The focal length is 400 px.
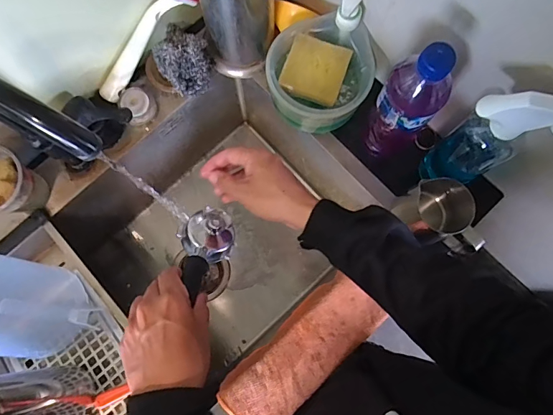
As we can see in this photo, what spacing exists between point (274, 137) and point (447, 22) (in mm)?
382

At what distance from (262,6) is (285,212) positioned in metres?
0.274

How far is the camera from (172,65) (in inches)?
21.87

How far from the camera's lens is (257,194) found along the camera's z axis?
0.443 metres

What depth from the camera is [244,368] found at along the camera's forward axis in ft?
1.767

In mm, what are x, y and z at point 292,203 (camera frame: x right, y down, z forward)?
(17, -4, 428)

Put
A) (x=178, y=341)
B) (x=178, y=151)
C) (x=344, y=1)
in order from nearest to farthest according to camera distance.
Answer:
(x=178, y=341)
(x=344, y=1)
(x=178, y=151)

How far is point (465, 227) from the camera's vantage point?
503 millimetres

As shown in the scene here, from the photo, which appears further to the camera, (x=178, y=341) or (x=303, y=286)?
(x=303, y=286)

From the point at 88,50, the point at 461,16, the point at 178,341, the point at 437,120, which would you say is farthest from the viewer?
the point at 437,120

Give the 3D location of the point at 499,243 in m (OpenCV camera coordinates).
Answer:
(0.386, 0.062, 0.705)

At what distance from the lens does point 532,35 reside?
0.386 m

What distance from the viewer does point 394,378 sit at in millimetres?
396

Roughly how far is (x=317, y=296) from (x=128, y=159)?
0.349m

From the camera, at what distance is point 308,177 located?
75.8cm

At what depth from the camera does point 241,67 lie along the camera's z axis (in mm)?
610

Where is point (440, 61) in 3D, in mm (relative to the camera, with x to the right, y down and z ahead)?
(150, -134, 372)

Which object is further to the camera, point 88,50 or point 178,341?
point 88,50

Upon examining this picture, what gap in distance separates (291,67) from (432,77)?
20.5 centimetres

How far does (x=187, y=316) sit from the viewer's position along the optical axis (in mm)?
373

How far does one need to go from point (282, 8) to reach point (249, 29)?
64 millimetres

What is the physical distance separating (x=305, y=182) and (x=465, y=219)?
336 millimetres

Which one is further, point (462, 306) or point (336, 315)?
point (336, 315)
